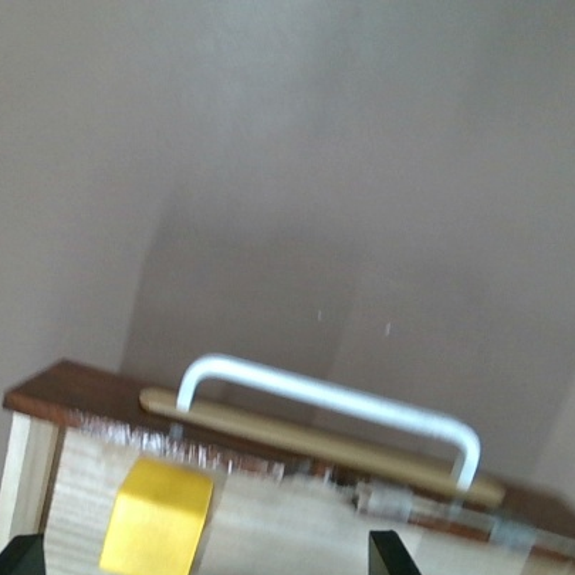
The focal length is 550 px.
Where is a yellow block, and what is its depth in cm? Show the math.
Location: (162, 500)
Opposite edges: (112, 509), (199, 536)
Apparent size = sqrt((199 - 112)**2 + (536 - 509)**2) = 91 px
Real size ~ 4.9 cm
Depth = focal length * real size / apparent size = 550 * 4.9 / 91 = 29.6 cm
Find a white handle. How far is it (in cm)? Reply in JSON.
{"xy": [330, 396], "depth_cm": 29.5}
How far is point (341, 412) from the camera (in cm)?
45.1
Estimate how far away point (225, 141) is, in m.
0.412
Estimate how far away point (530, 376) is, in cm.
43.8
